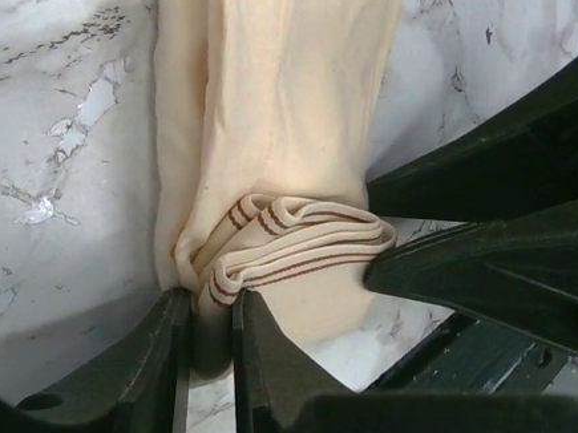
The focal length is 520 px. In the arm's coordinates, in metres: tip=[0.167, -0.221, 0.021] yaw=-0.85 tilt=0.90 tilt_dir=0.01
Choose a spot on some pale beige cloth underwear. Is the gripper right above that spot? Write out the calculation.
Pale beige cloth underwear: pixel (279, 1)
Where the gripper would land: (212, 303)
Gap right in the picture ≈ 0.015 m
Gap up in the picture ≈ 0.080 m
Picture right, in the arm's axes = (cos(yaw), sin(yaw)) = (cos(-0.85), sin(-0.85)) = (0.660, -0.751)
Picture up, in the arm's axes = (-sin(yaw), cos(yaw)) = (0.751, 0.660)
Move = gap right × picture right + gap up × picture up = 0.015 × (0.660, -0.751) + 0.080 × (0.751, 0.660) = (0.070, 0.042) m
New position = tip + move = (0.167, -0.221) + (0.070, 0.042) = (0.237, -0.179) m
Length of the move = √(0.070² + 0.042²) = 0.082 m
Lined up (within 0.02 m)? 0.082 ≥ 0.02, so no
